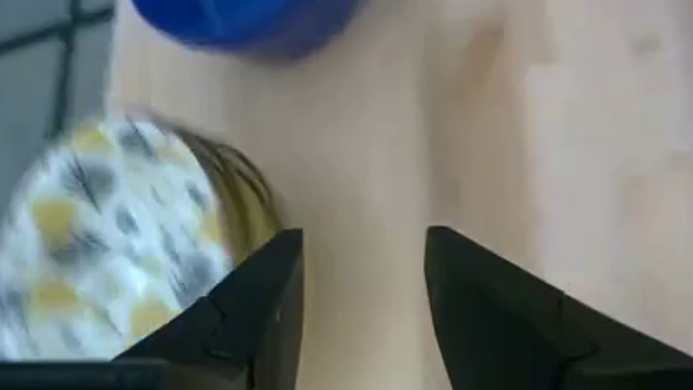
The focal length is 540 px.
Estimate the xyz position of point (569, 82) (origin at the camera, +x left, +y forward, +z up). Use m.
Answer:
(-0.086, 0.212, 0.044)

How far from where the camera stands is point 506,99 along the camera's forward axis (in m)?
0.221

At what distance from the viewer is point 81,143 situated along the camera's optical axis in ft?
0.651

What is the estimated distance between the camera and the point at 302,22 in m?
0.215

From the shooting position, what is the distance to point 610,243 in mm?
198

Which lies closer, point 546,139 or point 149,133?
point 149,133

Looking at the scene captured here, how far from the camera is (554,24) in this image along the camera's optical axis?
0.217m

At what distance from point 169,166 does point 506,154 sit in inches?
5.07

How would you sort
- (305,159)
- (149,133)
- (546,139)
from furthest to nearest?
(305,159) > (546,139) > (149,133)

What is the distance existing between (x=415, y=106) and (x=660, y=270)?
0.107 m

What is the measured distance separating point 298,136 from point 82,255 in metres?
0.104

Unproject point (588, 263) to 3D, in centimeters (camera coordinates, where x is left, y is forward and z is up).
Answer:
(-8.7, 20.0, -2.4)

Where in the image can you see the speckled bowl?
[118,231]

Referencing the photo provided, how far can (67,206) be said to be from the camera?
20.4cm

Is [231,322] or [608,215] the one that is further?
[608,215]

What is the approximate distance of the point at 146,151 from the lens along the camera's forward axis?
18.9 cm

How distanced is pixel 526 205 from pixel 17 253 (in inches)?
7.77

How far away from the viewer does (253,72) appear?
0.268 m
